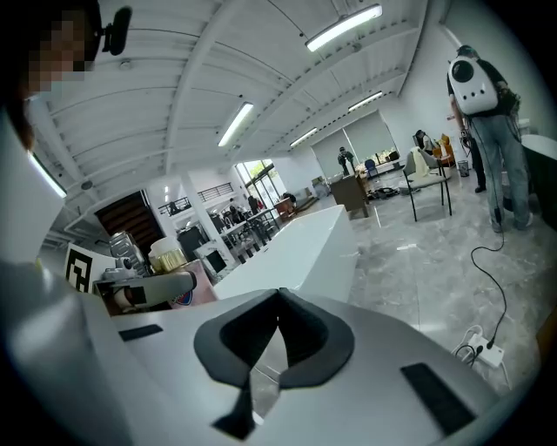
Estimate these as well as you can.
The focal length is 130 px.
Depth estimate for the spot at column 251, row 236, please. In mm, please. 3804
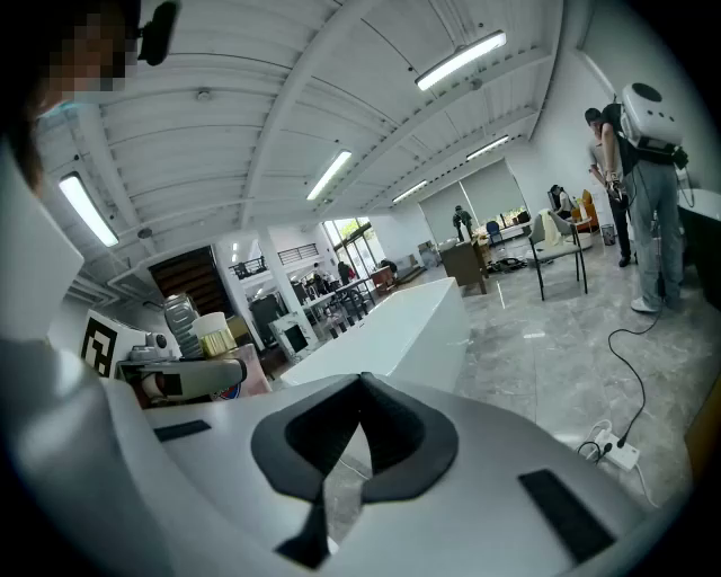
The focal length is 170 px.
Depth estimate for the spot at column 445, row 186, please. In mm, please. 4868
